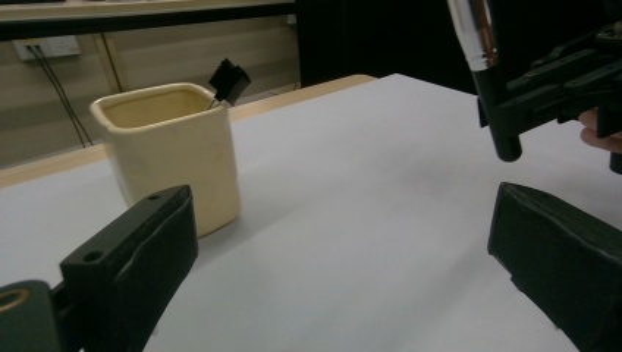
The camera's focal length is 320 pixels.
1. Which has the larger distance to the camera, point (x=189, y=241) or point (x=390, y=71)?
Point (x=390, y=71).
2. Find the distance between point (x=283, y=99) and the camera.
About 0.6 meters.
3. I'd like to know the distance between point (x=390, y=71) and point (x=189, y=241).
About 1.4 meters.
4. Is the gap between the camera and point (x=101, y=71) smaller than 0.8 meters? Return a boolean.
False
5. Straight-line distance, point (x=283, y=99) to point (x=57, y=129)?
About 1.1 meters.
6. What is the depth value of point (x=57, y=129)?
About 1.2 meters.
7. Give the 3D distance separating point (x=267, y=59) and point (x=57, y=132).
About 1.0 meters.
8. What's the depth to point (x=57, y=132)?
About 1.2 meters.
